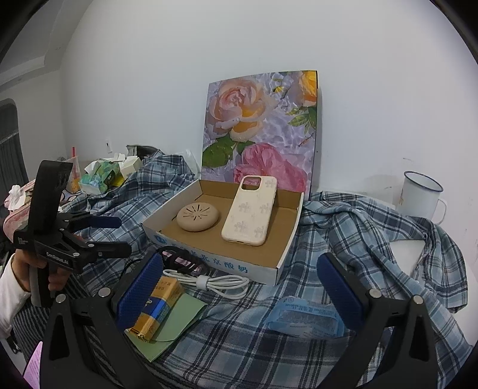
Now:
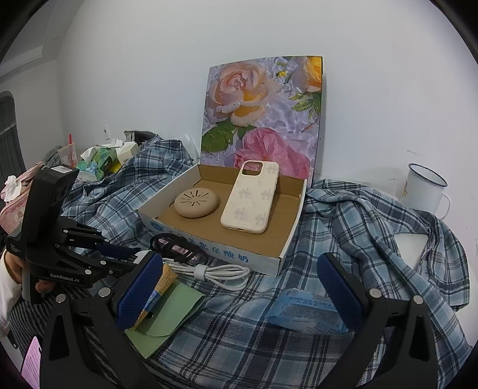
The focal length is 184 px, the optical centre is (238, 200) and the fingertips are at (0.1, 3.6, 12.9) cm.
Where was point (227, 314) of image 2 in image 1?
[228, 321]
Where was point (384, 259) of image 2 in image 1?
[379, 267]
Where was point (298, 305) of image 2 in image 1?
[294, 311]
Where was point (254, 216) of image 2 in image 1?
[254, 229]
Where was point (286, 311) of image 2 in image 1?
[283, 317]
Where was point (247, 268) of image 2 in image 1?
[247, 278]
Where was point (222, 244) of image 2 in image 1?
[222, 256]
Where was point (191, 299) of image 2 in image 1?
[194, 307]
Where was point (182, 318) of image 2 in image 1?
[185, 325]
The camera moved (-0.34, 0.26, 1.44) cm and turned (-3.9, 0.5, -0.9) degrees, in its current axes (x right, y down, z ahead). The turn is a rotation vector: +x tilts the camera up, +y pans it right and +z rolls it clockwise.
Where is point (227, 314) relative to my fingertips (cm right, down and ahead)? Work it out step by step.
Same point in image 1: (228, 321)
Lens distortion: too large to triangulate
Depth ≈ 15.9 cm
Right of the camera ≈ -1.1 cm
Down from the camera ≈ 11.5 cm
Offset = (right, down, depth) - fingertips = (-1.1, 11.5, 15.9) - (0.1, 3.6, 12.9) = (-1.2, 7.9, 3.0) cm
Between the fingers? no
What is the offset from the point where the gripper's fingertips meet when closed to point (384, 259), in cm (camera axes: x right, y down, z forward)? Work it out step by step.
Same point in image 1: (379, 267)
Lens distortion: too large to triangulate
Depth ≈ 17.5 cm
Right of the camera ≈ 19.1 cm
Down from the camera ≈ 7.8 cm
Offset = (right, down, depth) - fingertips = (19.1, 7.8, 17.5) - (0.1, 3.6, 12.9) = (19.0, 4.2, 4.6) cm
Between the fingers? no
